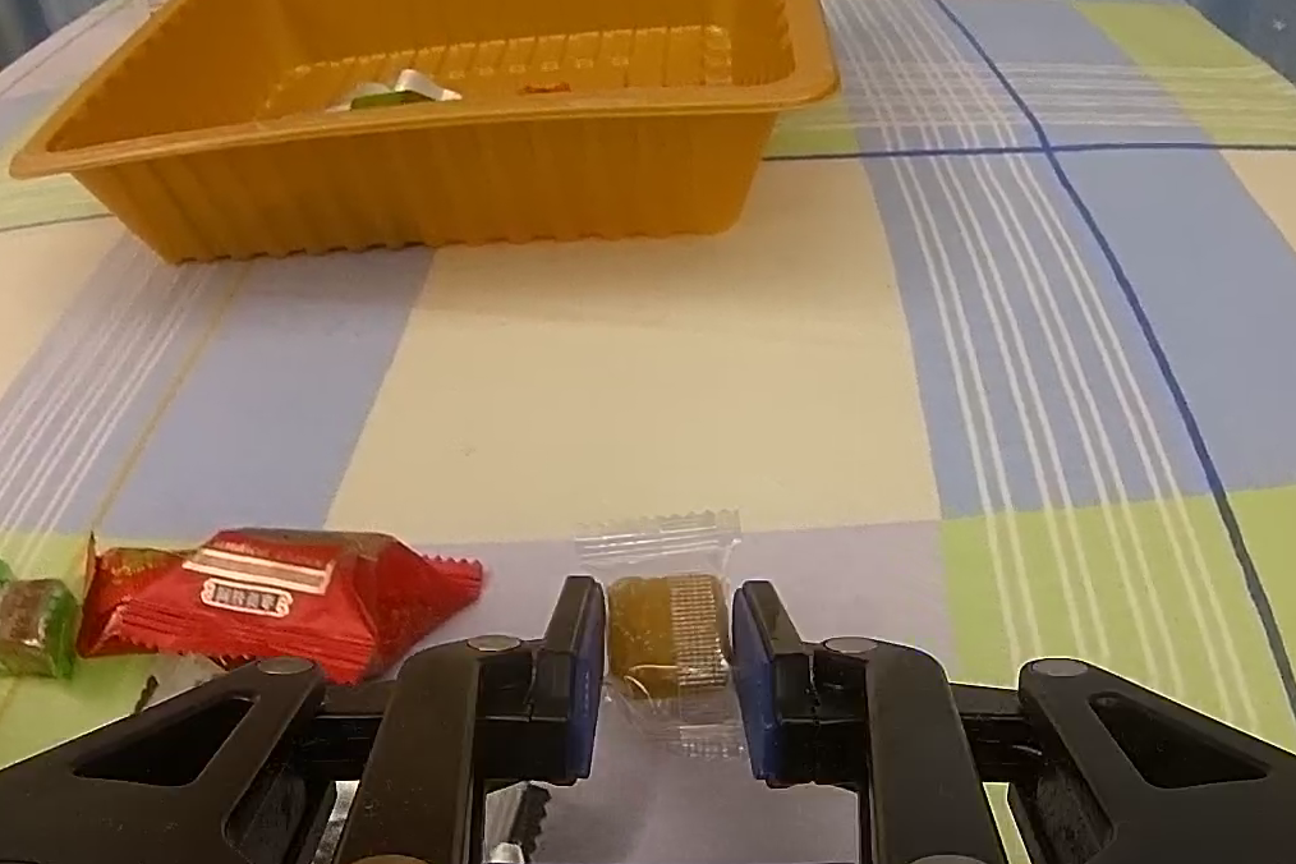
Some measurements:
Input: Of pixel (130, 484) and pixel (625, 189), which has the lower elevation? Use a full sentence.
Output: The one that's lower is pixel (130, 484).
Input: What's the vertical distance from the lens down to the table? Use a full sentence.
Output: The lens's height over the table is 0.169 meters.
